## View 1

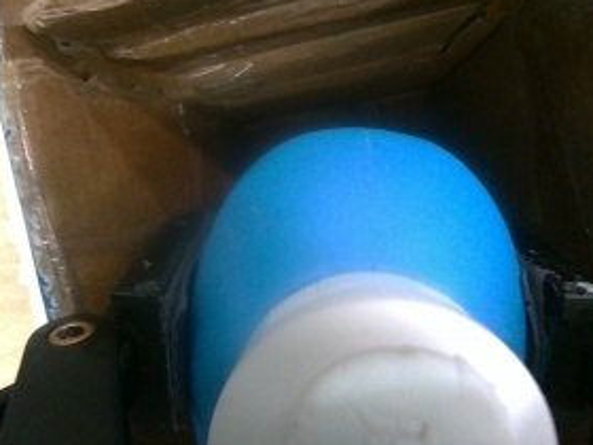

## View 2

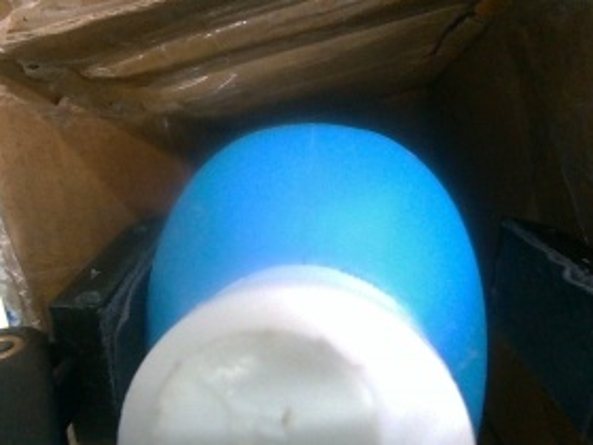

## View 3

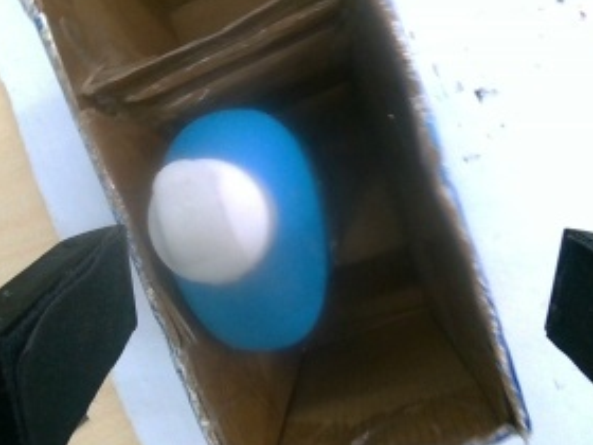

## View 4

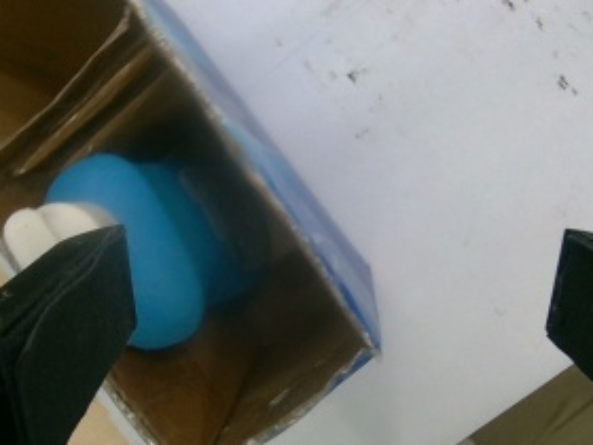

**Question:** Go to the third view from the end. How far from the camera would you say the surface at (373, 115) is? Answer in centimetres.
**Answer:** 21.5

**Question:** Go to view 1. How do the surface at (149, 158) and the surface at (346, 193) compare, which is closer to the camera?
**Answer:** surface at (346, 193)

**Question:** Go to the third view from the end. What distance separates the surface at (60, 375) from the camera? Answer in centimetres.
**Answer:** 6.0

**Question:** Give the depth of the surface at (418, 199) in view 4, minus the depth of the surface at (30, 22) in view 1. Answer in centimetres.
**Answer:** 25.3

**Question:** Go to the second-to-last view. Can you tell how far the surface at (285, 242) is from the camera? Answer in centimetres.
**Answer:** 13.0

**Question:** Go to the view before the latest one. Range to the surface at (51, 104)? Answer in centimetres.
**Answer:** 32.7

